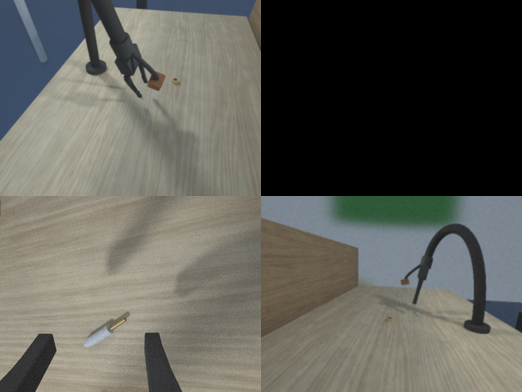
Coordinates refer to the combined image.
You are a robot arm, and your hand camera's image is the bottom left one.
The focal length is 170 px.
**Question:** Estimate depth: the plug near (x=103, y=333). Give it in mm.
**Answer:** 145mm

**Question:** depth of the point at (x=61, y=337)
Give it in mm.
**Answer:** 172mm

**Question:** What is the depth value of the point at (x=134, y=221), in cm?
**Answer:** 12.4cm

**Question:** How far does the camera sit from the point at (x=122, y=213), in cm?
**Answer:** 12.6cm

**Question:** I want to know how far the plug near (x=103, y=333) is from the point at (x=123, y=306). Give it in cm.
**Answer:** 2.9cm

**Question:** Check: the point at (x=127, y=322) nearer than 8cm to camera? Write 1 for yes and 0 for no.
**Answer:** 0

